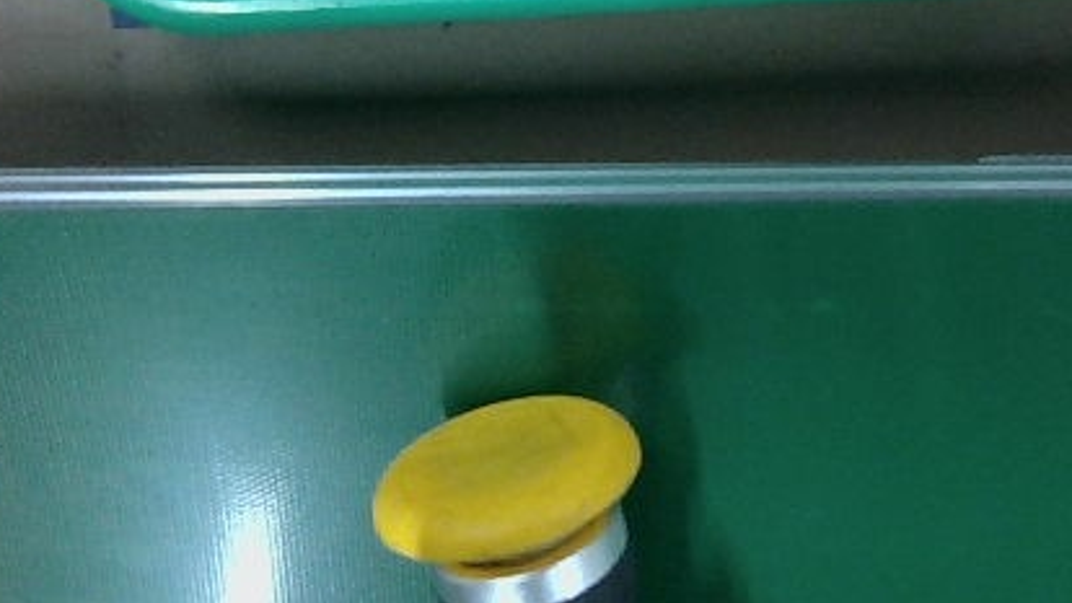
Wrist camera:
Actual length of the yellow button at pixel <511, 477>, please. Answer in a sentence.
At full length, the yellow button at pixel <511, 477> measures close to 3.8 cm.
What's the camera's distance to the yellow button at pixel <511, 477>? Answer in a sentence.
The yellow button at pixel <511, 477> lies at roughly 17.0 cm from the camera.
